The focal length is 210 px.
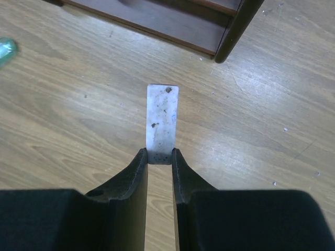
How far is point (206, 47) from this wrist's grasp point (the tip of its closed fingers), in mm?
97

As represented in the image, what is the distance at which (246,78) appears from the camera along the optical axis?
0.217 metres

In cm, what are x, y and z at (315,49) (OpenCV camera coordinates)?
(14.5, -7.7, 20.1)

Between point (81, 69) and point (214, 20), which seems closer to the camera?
point (214, 20)

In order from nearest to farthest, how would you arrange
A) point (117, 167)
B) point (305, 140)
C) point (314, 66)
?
point (314, 66), point (305, 140), point (117, 167)

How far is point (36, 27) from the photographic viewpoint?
0.758 feet

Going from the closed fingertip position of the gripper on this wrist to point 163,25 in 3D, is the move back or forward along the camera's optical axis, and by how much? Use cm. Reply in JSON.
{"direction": "forward", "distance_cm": 2.3}

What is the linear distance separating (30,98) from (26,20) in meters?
0.091

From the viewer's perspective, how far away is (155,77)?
0.229 meters

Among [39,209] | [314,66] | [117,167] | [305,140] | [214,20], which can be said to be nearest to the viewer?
[39,209]

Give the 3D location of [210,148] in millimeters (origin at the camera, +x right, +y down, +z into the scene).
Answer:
(50, 26, 244)

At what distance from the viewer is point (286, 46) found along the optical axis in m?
0.204

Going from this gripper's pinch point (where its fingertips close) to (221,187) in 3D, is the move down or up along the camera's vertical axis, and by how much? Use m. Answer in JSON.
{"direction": "down", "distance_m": 0.057}

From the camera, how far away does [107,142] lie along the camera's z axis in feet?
0.853

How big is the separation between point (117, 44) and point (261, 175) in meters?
0.225

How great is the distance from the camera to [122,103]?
0.243 m

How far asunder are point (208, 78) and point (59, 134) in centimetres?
20.0

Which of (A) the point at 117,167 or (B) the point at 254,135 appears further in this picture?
(A) the point at 117,167

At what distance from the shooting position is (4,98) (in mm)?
262

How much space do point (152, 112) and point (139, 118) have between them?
11.4 cm

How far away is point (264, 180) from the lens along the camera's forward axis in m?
0.247

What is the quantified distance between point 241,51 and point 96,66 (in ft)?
0.527

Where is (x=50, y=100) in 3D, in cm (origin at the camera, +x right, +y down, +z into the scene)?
(-14.7, -3.2, 25.4)

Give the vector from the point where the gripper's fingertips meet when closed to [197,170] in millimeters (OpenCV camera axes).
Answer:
(42, 35, 106)

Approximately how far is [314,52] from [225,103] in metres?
0.099

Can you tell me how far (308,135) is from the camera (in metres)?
0.226

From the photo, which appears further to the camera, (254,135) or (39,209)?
(254,135)
